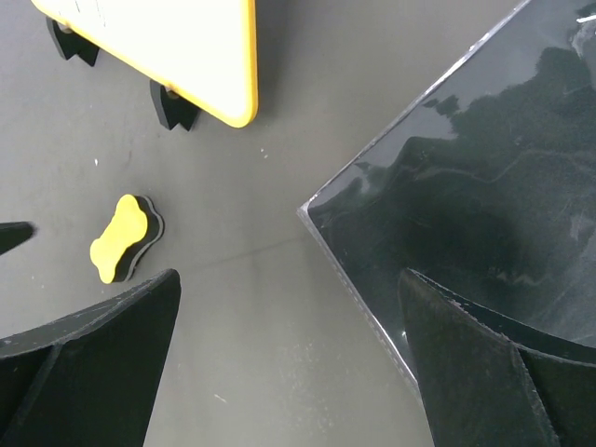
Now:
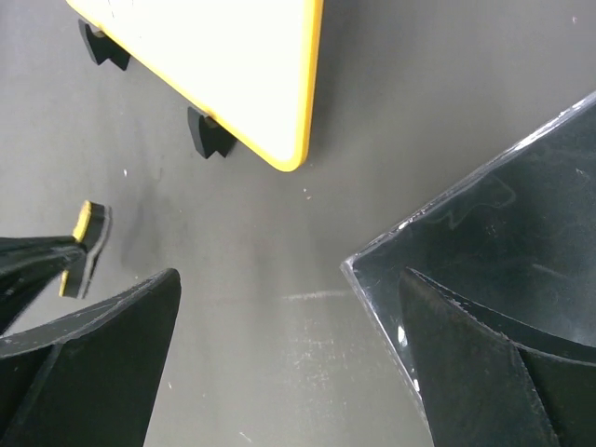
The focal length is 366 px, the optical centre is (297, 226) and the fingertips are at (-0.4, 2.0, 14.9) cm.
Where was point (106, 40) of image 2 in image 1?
[74, 36]
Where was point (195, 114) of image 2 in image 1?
[156, 86]
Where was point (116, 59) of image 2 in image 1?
[84, 54]
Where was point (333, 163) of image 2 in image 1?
[285, 121]
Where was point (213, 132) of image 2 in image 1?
[175, 103]
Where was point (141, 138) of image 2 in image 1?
[110, 126]
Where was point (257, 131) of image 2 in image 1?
[211, 93]
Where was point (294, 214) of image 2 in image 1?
[254, 174]
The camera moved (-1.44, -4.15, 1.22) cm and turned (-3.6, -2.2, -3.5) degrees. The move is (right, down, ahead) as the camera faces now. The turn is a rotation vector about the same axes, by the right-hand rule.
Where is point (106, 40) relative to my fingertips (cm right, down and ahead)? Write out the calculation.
Match in image 1: (74, 36)
Lens distortion: small
Without the rotation = (74, 36) rotated by (3.6, 2.2, 3.5) degrees = (98, -3)
Shift in y = -3 - 40 = -43 px
Pixels from centre = -3 - 226 = -229 px
Depth = (focal length * move down - pixels from centre * move ahead) / shift = (366 * (-4.15) - (-229) * 1.22) / (-43) = (-1518.9 - (-279.38)) / (-43) = -1239.52 / (-43) = 28.8 cm
Right of the camera: about -15.3 cm
Down from the camera: about -14.9 cm
Offset = (right, down, depth) - fingertips = (-15.3, -14.9, 28.8) - (-0.4, 2.0, 14.9) = (-14.9, -16.9, 13.9) cm
If I closed now, would that point be between the fingertips? no
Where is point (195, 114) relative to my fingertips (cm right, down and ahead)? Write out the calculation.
Match in image 1: (156, 86)
Lens distortion: small
Without the rotation = (156, 86) rotated by (3.6, 2.2, 3.5) degrees = (178, 53)
Shift in y = 53 - 114 = -61 px
Pixels from centre = 53 - 226 = -173 px
Depth = (focal length * move down - pixels from centre * move ahead) / shift = (366 * (-4.15) - (-173) * 1.22) / (-61) = (-1518.9 - (-211.06)) / (-61) = -1307.84 / (-61) = 21.4 cm
Right of the camera: about -6.1 cm
Down from the camera: about -6.7 cm
Offset = (right, down, depth) - fingertips = (-6.1, -6.7, 21.4) - (-0.4, 2.0, 14.9) = (-5.7, -8.7, 6.5) cm
If I closed now, would that point be between the fingertips? no
